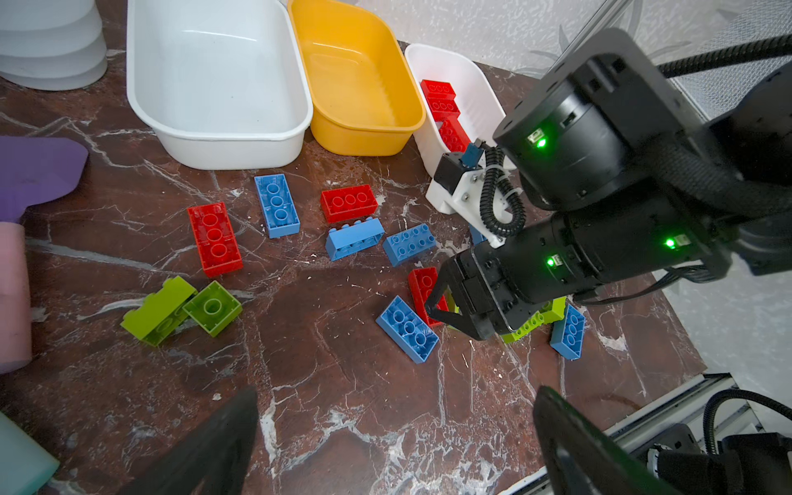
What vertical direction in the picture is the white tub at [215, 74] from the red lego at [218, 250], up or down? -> up
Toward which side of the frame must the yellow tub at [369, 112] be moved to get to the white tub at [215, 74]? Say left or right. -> left
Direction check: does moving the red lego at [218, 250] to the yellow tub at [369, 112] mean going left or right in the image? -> right
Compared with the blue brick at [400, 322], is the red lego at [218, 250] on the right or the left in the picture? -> left
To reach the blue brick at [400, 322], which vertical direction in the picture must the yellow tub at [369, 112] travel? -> down
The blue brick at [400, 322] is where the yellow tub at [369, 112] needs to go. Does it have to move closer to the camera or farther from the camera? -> closer
